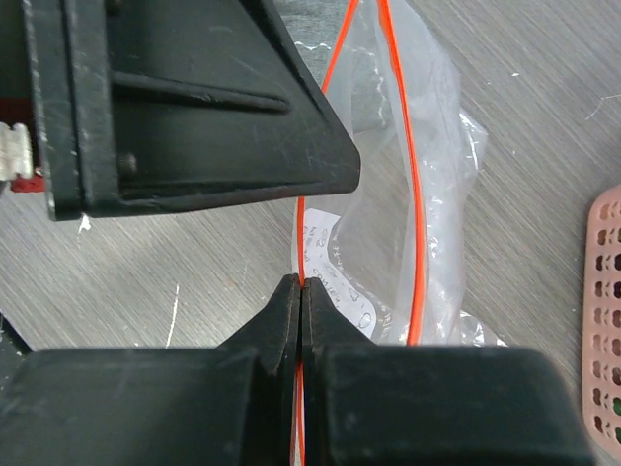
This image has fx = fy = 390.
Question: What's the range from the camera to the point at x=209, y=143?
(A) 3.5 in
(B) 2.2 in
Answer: A

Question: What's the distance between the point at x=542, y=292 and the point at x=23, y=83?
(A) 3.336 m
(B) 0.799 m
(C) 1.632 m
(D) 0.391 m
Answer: D

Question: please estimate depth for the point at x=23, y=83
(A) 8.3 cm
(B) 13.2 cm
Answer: A

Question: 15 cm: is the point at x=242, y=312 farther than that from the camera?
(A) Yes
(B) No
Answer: A

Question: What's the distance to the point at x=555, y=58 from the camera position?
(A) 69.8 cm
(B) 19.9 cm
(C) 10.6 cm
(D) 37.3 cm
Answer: D

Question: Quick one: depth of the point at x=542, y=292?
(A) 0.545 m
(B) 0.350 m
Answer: B

